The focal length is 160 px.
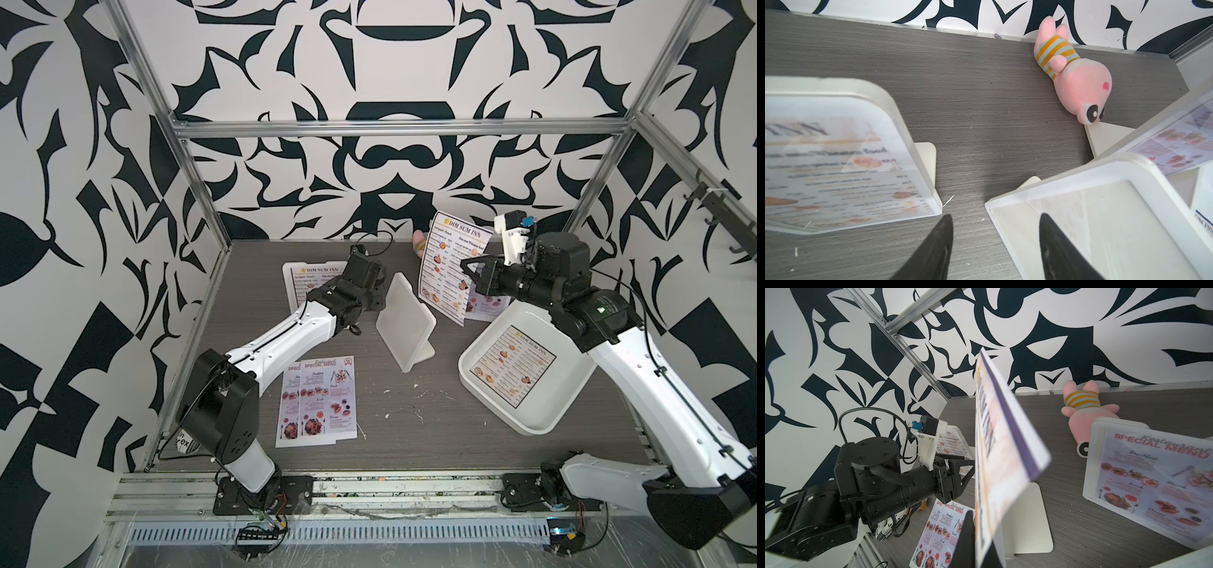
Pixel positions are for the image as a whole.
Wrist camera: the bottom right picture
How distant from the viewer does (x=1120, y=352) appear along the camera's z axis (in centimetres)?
41.0

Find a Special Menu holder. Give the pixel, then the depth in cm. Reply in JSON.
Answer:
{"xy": [1153, 481], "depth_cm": 23.4}

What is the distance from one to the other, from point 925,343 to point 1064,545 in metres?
0.79

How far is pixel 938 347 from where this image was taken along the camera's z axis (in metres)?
0.67

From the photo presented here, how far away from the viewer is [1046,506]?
0.39 meters

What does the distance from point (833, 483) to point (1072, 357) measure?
0.62 metres

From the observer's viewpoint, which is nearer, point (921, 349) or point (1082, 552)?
point (1082, 552)

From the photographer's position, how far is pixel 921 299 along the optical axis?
481 mm

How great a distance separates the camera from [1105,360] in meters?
0.44

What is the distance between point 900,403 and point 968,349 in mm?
408

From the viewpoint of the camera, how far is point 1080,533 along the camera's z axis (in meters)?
0.34

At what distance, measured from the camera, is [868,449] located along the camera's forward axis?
0.700 feet

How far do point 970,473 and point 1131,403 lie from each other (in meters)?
0.46

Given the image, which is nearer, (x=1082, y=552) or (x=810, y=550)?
(x=810, y=550)

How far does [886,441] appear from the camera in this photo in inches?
9.07

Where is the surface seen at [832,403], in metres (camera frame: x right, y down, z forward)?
(-0.535, -0.086, 0.565)

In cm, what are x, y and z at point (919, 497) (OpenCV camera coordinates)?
(-10.5, 10.9, 26.9)

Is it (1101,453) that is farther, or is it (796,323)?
(796,323)
